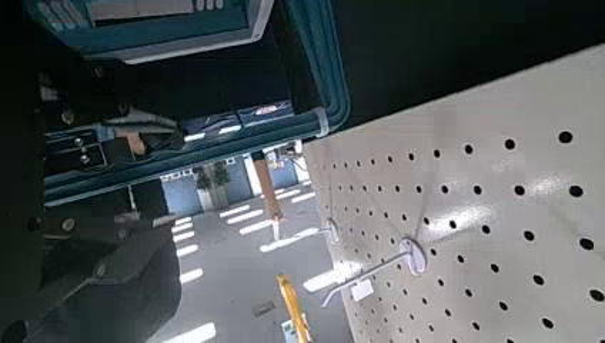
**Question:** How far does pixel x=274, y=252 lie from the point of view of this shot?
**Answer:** 4.31 m.

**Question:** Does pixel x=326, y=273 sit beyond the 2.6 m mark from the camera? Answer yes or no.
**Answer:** Yes.

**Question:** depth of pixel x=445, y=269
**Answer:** 0.26 m.

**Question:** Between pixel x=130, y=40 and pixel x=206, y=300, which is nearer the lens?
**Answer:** Pixel x=130, y=40.

